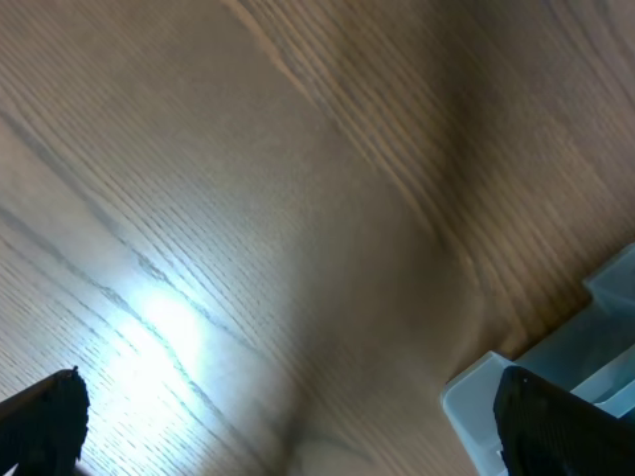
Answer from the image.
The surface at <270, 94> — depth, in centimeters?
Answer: 34.9 centimeters or so.
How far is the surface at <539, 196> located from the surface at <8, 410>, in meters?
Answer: The distance is about 0.415 meters.
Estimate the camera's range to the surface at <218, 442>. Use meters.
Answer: Approximately 0.392 meters.
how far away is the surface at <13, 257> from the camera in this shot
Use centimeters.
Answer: The camera is 34.1 centimeters from the surface at <13, 257>.
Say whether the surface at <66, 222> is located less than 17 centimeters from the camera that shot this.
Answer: Nope.
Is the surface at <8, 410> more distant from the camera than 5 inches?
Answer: Nope.
